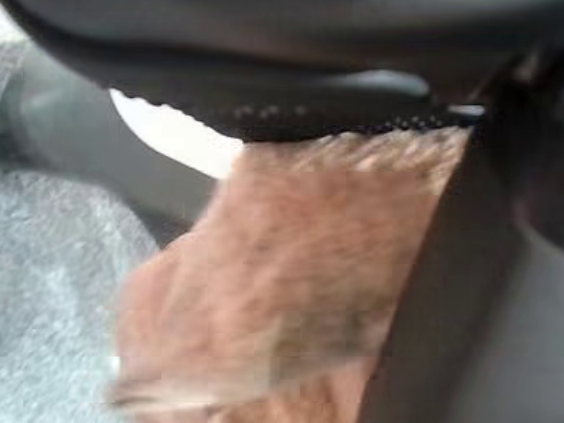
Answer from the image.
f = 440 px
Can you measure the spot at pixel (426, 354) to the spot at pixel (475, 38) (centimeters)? 4.1
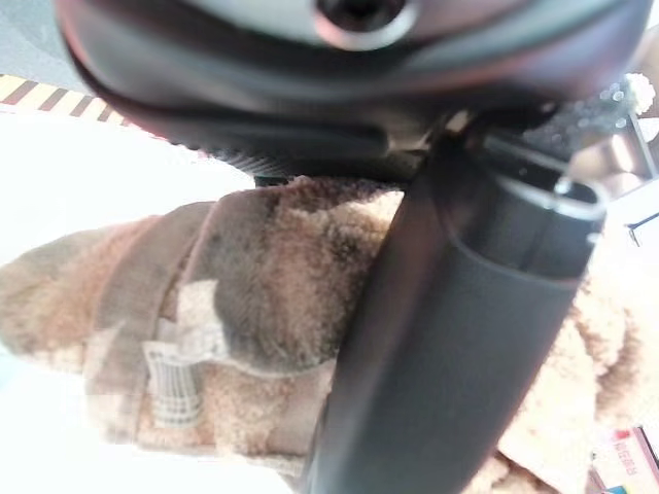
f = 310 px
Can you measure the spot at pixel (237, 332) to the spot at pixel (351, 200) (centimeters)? 3.9
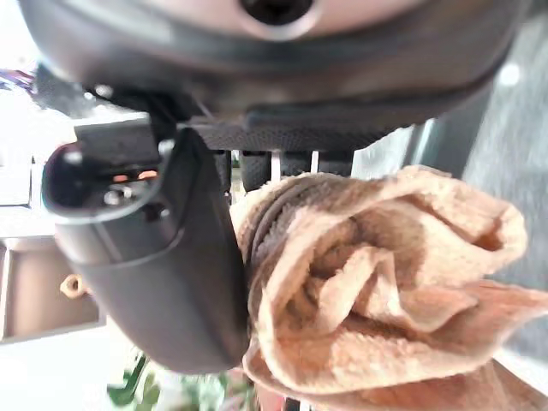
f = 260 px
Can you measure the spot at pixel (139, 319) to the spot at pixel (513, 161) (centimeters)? 31.0
